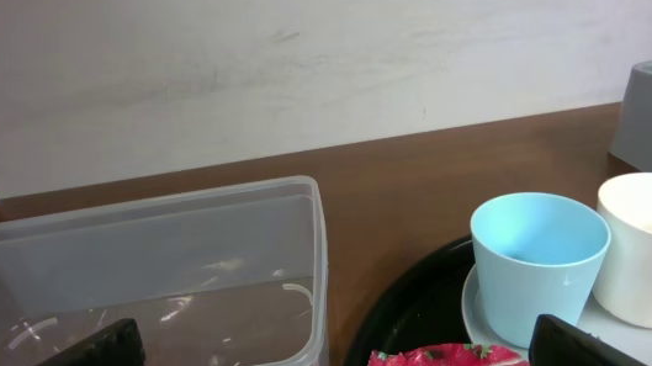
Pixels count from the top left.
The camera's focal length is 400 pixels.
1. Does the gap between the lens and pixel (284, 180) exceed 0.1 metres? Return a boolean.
true
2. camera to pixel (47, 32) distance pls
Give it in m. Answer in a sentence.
The estimated depth of pixel (47, 32) from the camera is 0.55 metres.
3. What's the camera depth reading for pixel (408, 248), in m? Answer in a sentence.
The depth at pixel (408, 248) is 0.38 metres.
